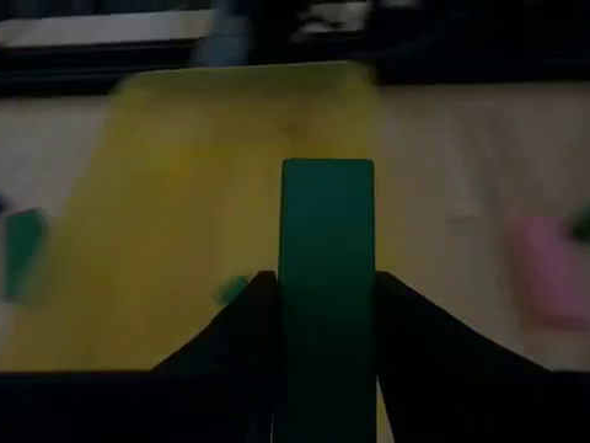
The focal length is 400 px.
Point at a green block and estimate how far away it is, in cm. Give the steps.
Location: (325, 412)
Edge pixels: (283, 300), (370, 300)
Size in the image = 370 - 283 = 87 px
Real size ~ 1.9 cm
Depth = focal length * real size / size in the image = 400 * 1.9 / 87 = 8.7 cm
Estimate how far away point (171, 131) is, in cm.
33.1
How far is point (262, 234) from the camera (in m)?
0.285
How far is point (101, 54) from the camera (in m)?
0.442
